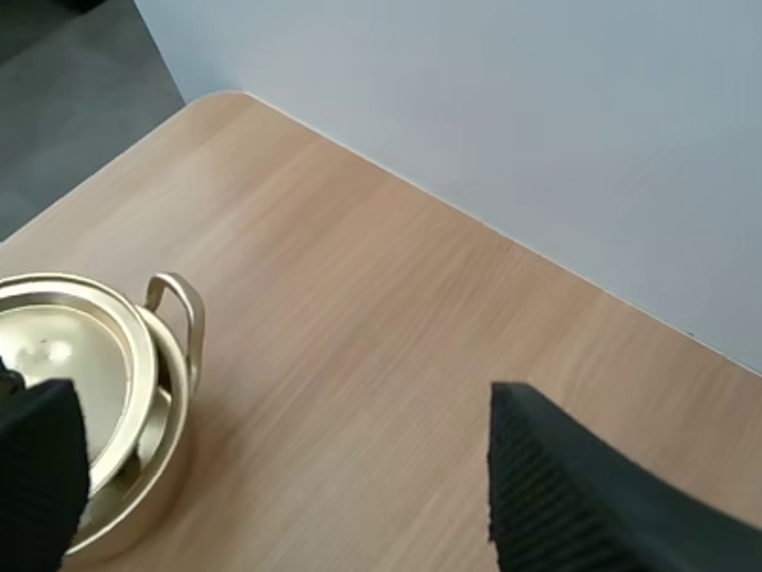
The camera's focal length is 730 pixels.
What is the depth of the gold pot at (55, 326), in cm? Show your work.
True span: about 15.5 cm
Opposite edges: (47, 275), (172, 499)
Span in pixels = sqrt((172 - 47)^2 + (499 - 275)^2) = 257 px
Depth = focal length * true span / span in pixels = 730 * 15.5 / 257 = 44.0 cm
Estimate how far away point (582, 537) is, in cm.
7.9
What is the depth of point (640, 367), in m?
0.46
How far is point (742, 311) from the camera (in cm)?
42.1
